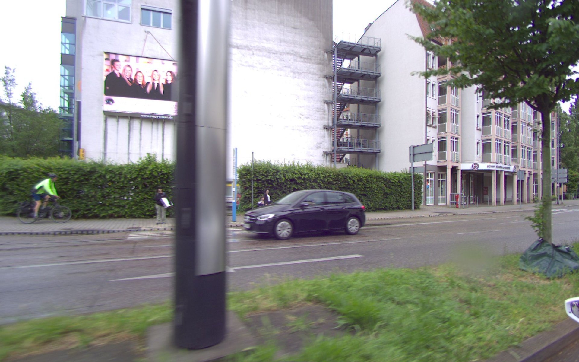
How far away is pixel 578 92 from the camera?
16.6 ft

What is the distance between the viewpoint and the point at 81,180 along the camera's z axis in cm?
1370

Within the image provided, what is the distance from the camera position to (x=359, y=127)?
40697mm

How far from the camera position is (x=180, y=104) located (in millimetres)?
2238

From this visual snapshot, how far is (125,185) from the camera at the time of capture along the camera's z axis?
1486 centimetres

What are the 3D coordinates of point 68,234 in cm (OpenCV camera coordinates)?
(-717, 160, 955)

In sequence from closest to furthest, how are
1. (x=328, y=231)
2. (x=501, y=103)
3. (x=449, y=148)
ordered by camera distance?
(x=501, y=103)
(x=328, y=231)
(x=449, y=148)

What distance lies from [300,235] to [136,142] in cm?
2568

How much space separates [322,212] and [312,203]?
0.53m

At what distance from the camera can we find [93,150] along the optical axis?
28.2 metres

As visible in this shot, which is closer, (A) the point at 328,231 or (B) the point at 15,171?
(A) the point at 328,231

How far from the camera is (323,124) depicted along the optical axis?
34.7 metres

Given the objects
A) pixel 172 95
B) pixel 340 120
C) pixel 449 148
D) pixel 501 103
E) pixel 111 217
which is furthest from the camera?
pixel 340 120

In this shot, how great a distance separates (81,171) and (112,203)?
1.89 m

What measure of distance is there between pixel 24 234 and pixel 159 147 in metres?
21.0

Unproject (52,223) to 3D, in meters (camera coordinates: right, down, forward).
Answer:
(-9.20, 1.50, 11.40)

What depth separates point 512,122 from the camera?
35794 mm

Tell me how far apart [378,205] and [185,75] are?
820 inches

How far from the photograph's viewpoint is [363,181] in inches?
810

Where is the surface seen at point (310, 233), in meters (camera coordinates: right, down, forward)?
(0.65, 1.64, 10.17)

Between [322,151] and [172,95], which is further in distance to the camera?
[322,151]

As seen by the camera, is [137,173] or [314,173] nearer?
[137,173]

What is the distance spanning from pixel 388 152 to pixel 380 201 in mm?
14196
